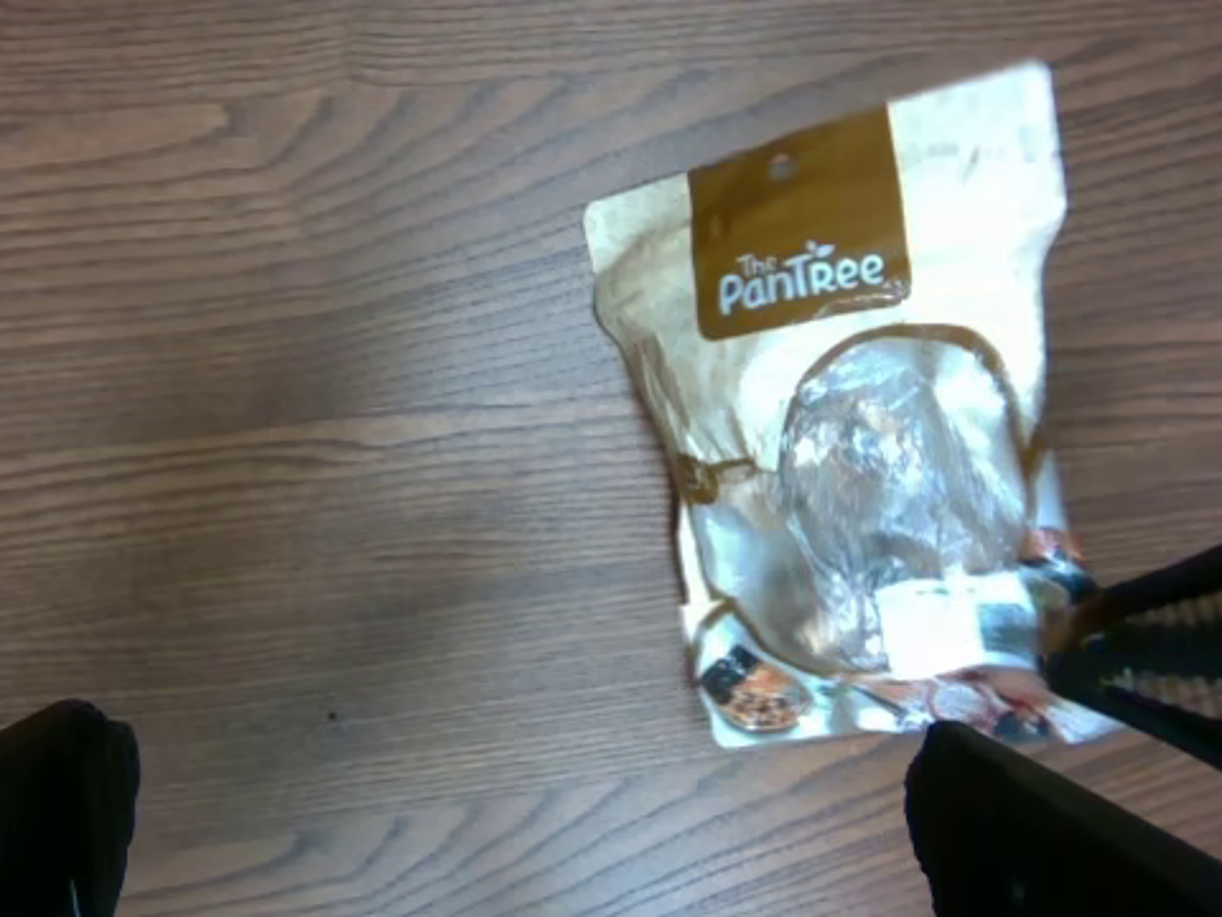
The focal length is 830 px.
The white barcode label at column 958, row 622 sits 0.286 m from the camera.
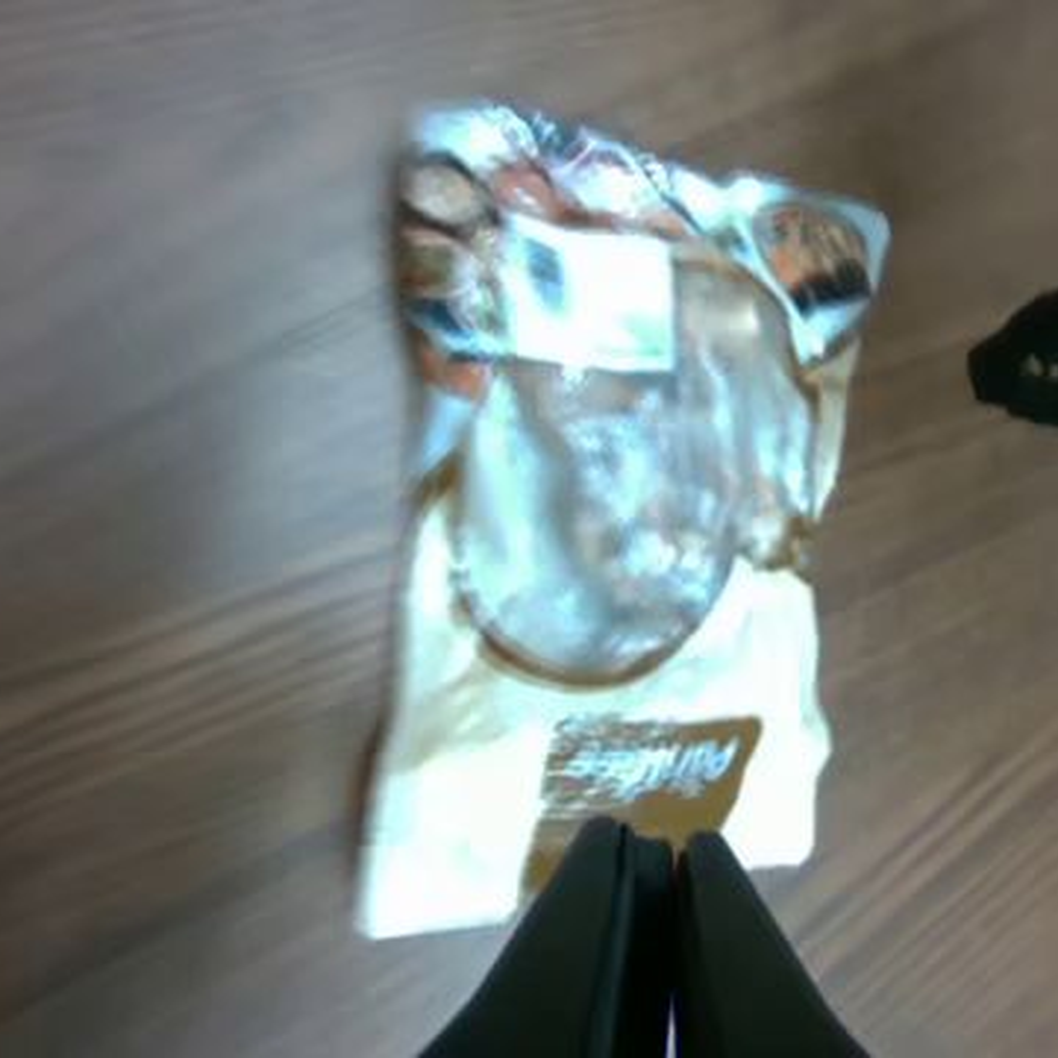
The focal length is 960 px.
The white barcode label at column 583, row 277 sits 0.278 m from the camera.
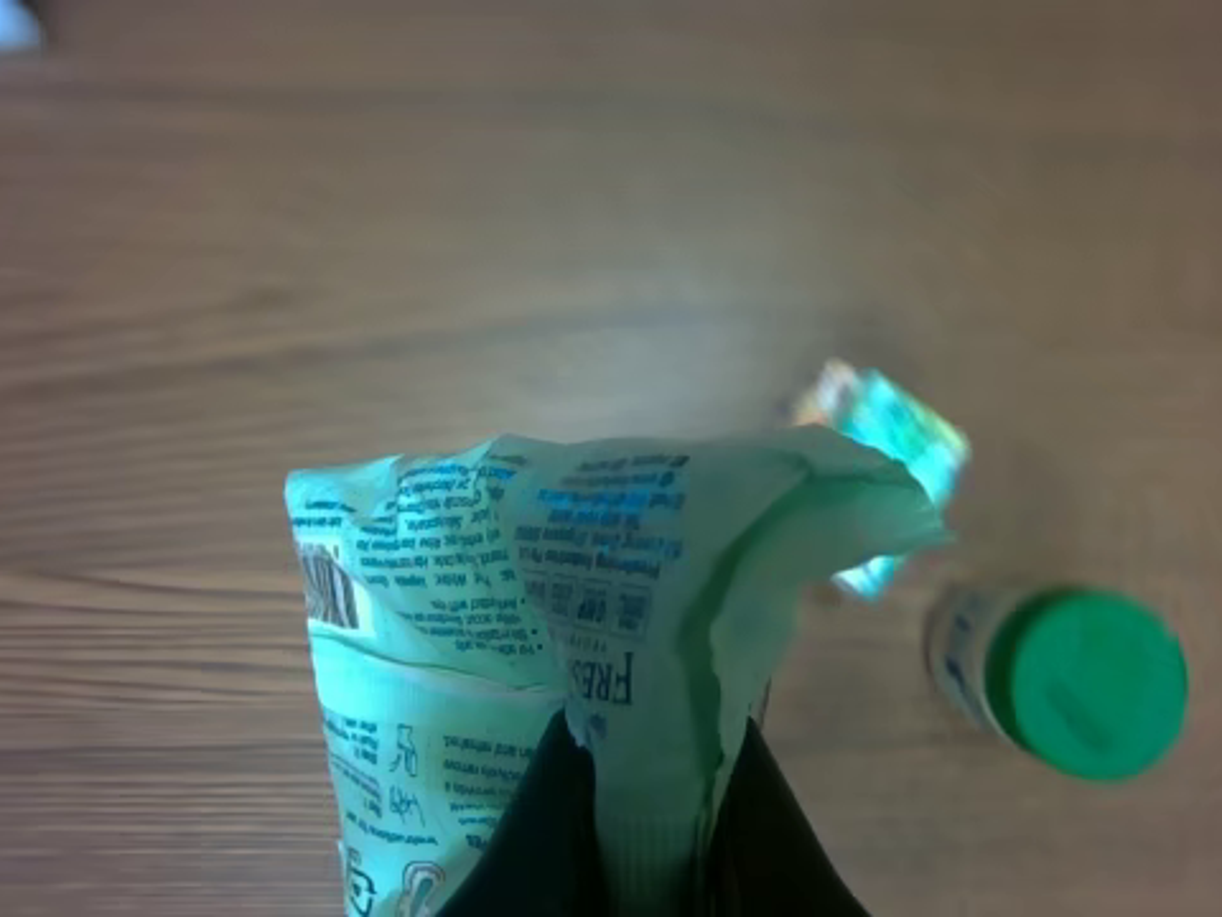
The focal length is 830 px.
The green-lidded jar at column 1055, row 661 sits 0.287 m from the camera.
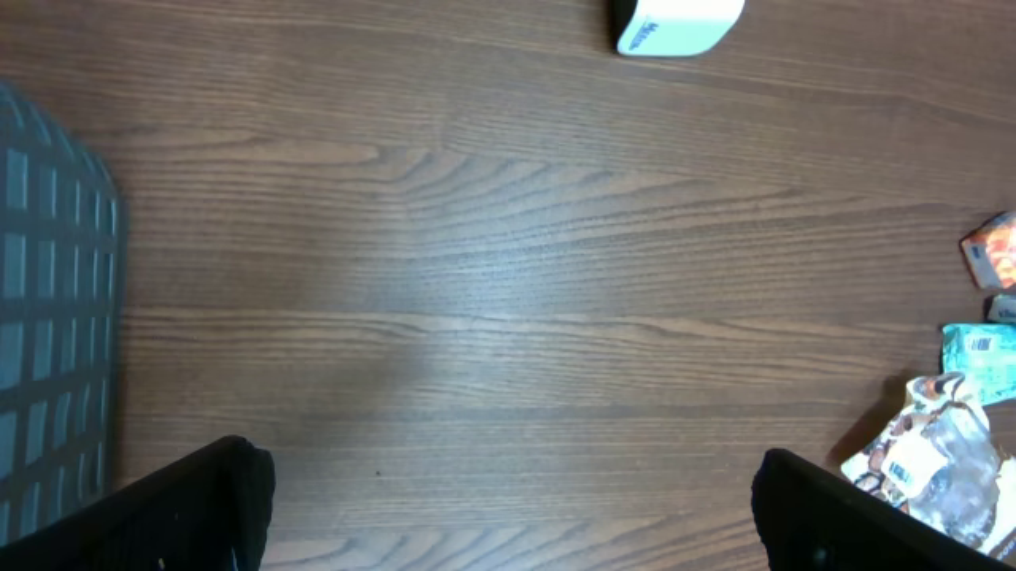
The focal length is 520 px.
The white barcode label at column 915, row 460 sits 0.447 m from the camera.
